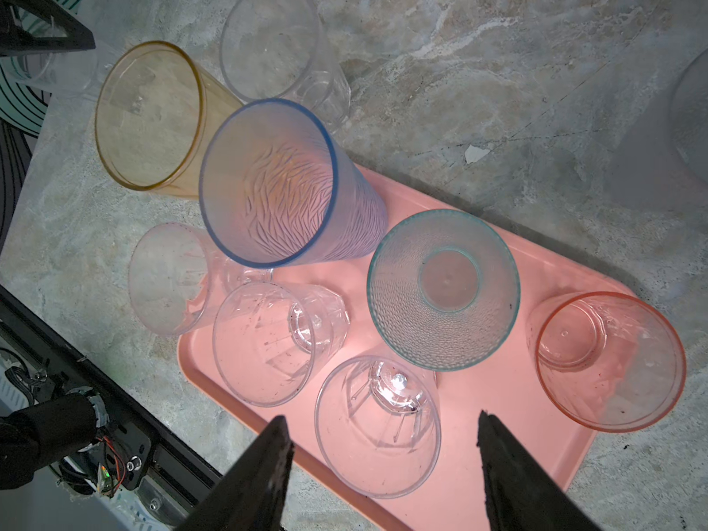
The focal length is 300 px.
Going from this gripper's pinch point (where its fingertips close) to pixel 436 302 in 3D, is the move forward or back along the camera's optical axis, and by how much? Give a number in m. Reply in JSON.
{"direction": "forward", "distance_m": 0.061}

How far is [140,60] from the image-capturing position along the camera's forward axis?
0.644 feet

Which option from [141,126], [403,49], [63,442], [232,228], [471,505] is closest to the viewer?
[232,228]

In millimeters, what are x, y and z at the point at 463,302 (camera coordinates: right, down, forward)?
(58, 18, 152)

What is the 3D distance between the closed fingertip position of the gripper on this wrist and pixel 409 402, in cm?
19.5

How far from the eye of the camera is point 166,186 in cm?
18.6

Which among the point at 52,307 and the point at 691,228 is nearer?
the point at 691,228

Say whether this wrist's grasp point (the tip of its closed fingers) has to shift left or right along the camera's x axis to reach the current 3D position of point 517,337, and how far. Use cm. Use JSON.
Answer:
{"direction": "right", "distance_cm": 13.1}

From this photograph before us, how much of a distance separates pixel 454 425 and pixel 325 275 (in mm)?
175

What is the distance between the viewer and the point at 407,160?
27.7 cm

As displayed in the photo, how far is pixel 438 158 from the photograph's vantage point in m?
0.268

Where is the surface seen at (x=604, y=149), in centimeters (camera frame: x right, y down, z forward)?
(20.3, -8.8, 22.4)

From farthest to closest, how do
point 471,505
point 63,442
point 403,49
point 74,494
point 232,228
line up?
point 74,494 → point 63,442 → point 403,49 → point 471,505 → point 232,228

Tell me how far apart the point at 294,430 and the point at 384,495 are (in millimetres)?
146

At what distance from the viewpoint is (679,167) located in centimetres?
20.8

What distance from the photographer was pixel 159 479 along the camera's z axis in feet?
1.215

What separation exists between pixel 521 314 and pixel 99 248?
50.0cm

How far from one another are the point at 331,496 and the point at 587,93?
1.356ft

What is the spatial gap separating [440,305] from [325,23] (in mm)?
302

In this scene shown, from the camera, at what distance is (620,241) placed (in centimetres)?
22.1

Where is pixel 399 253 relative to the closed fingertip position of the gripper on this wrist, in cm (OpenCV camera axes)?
(1.7, -5.6, 6.6)

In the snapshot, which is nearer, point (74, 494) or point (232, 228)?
point (232, 228)

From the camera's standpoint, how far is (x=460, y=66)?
0.859 feet

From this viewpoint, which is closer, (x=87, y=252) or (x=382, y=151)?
(x=382, y=151)

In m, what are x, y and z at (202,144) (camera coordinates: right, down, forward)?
(-0.085, -0.064, 0.176)

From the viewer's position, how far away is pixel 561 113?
235 mm

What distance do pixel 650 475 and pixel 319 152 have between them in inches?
12.89
